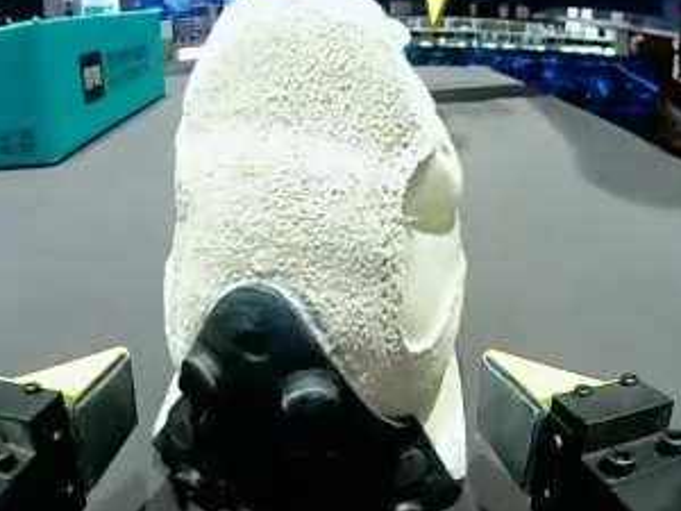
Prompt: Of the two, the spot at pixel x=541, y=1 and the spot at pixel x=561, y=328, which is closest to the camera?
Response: the spot at pixel x=561, y=328

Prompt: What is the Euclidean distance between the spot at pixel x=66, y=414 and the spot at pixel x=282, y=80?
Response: 7cm

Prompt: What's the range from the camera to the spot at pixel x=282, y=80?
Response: 8cm

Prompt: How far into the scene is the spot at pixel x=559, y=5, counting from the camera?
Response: 219cm

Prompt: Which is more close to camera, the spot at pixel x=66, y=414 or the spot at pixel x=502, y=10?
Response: the spot at pixel x=66, y=414

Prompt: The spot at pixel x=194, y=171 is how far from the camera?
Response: 8cm

